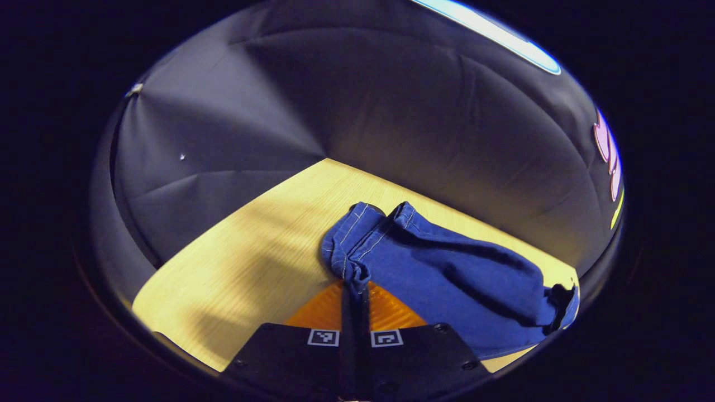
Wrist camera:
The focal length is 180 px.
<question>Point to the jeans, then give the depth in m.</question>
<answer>(x=447, y=273), 0.181 metres</answer>
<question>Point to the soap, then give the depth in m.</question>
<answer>No soap in view, so I can't say.</answer>
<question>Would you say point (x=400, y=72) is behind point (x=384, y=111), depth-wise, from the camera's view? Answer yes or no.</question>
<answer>no</answer>
